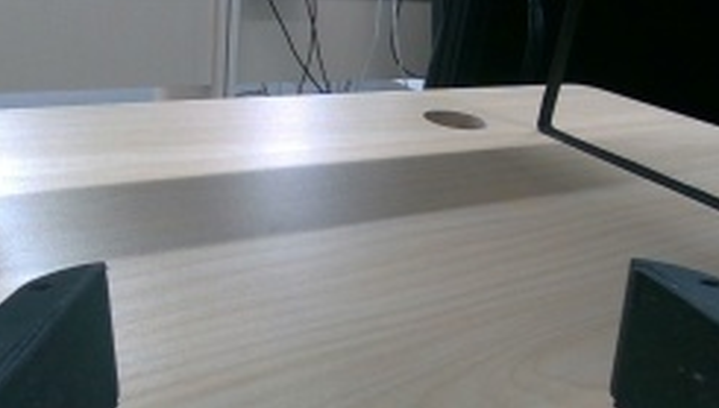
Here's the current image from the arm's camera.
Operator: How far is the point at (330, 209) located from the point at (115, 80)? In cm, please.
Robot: I'd say 110.6cm.
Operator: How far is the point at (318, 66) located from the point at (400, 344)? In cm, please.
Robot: I'd say 138.3cm.
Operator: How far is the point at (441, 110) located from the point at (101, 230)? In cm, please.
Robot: I'd say 40.1cm.
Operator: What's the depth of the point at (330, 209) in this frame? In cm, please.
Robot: Its depth is about 39.9cm.
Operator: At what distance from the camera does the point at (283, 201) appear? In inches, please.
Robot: Looks like 15.7in.
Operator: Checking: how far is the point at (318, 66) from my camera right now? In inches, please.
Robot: Roughly 62.8in.
